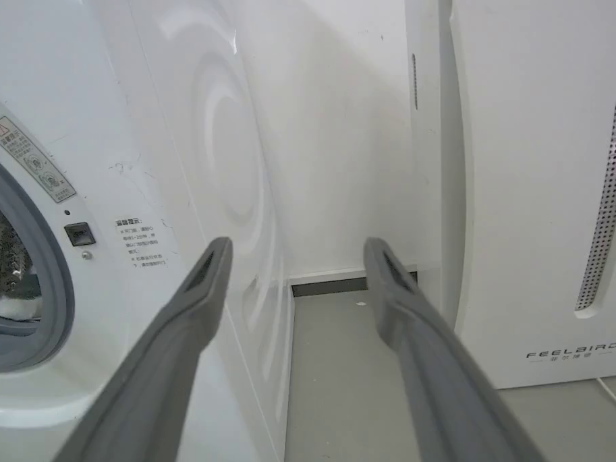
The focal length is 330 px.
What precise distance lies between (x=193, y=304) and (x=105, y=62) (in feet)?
0.718

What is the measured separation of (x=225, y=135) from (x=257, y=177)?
0.590ft

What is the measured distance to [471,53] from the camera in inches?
14.04

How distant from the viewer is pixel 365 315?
2.746 feet

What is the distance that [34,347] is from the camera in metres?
0.362

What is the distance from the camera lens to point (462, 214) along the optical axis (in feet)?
1.577

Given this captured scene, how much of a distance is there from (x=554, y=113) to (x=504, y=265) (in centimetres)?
19.8

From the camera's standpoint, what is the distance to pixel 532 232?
436mm

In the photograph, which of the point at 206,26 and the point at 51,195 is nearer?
the point at 51,195

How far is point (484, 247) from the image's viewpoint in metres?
0.450

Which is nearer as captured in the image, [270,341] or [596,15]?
[596,15]

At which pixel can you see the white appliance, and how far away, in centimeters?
(536,190), 41.1 centimeters

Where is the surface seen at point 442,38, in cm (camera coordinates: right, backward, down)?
(15.2, -37.7, -21.8)

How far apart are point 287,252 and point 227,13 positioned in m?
0.542

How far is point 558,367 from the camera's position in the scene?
1.857 feet

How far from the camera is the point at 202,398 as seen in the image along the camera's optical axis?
1.187ft

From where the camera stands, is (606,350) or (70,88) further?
(606,350)

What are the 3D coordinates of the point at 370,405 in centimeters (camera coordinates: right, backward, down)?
(11.5, -62.5, 32.8)
